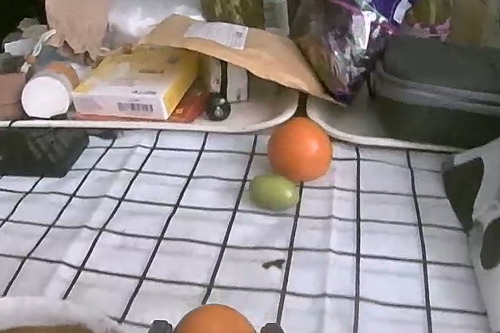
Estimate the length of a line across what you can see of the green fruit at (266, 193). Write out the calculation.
True span ≈ 3.6 cm
Endpoints: (249, 193), (297, 193)
Span in pixels = 297 − 249 = 48 px
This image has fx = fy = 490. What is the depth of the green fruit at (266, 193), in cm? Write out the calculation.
Distance = focal length × true span / span in pixels = 490 × 3.6 / 48 = 36.8 cm
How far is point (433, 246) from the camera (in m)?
0.321
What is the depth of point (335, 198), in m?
0.373
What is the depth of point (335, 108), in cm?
45.8
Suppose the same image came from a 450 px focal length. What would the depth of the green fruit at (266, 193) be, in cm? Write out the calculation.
Distance = focal length × true span / span in pixels = 450 × 3.6 / 48 = 33.8 cm
